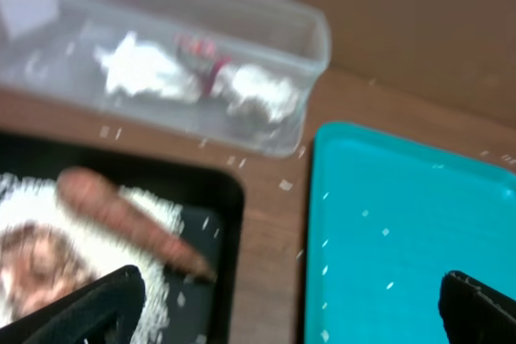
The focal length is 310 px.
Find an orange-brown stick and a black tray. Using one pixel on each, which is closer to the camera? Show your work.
Orange-brown stick: at (87, 191), depth ≈ 20.1 cm
Black tray: at (195, 186), depth ≈ 23.7 cm
Depths: 20.1 < 23.7
Closer to the camera: orange-brown stick
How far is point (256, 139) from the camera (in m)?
0.325
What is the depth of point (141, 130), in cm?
30.4
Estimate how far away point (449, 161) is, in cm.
40.3
